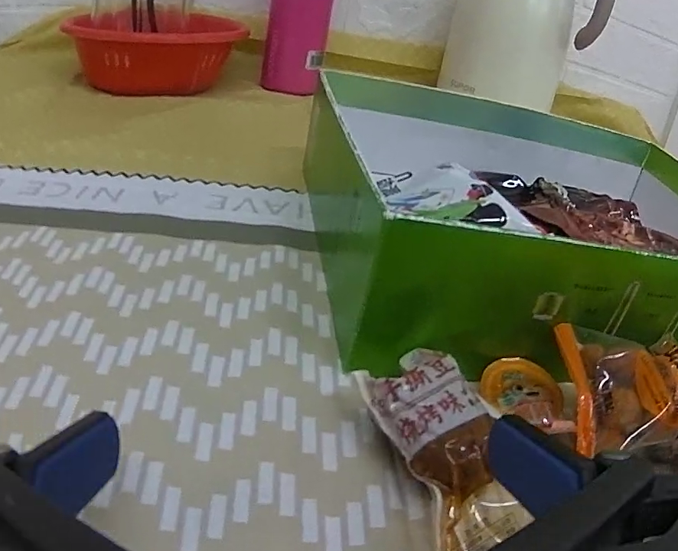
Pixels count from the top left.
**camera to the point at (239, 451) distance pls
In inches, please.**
I'd say 6.9 inches.

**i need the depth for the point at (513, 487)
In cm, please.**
Maybe 12.2 centimeters.

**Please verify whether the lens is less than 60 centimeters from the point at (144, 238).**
yep

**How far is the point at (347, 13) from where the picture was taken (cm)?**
61.2 centimeters from the camera.

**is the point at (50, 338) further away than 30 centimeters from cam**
nope

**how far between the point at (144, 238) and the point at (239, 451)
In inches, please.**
My estimate is 5.5 inches.

